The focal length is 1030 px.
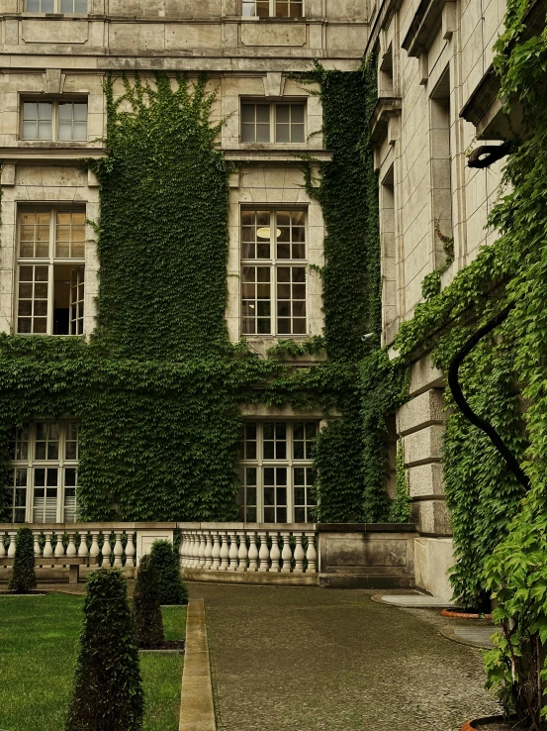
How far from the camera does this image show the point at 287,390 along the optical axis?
71.3ft

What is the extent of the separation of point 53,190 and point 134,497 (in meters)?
6.92

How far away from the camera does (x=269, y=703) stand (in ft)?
22.9

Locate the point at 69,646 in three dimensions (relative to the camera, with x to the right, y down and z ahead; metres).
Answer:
(-1.99, 2.74, 10.02)

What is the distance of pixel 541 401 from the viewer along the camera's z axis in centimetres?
721

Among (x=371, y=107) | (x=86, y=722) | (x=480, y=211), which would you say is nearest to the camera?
(x=86, y=722)

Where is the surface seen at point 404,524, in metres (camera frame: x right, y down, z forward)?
(2.07, 2.52, 16.27)

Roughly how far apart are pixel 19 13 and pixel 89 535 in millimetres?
11750

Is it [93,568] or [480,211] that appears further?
[93,568]

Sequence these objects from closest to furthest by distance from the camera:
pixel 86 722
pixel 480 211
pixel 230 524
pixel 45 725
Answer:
pixel 86 722 < pixel 45 725 < pixel 480 211 < pixel 230 524

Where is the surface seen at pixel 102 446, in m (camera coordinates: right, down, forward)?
(-3.56, 1.68, 21.31)

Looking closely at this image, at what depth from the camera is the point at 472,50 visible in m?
13.6

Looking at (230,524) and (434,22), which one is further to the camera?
(230,524)

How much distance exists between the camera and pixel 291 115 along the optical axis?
23.1m

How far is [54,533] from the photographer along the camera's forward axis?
19.2 meters

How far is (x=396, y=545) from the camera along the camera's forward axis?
1603cm

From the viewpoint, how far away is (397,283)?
1847 centimetres

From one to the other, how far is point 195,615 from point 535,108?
6903 millimetres

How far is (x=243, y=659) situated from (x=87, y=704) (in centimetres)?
348

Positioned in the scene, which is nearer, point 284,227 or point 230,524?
point 230,524

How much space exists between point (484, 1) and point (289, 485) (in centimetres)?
1187

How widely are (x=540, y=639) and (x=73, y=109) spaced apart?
19.6 meters

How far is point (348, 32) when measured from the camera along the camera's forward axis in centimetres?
2292
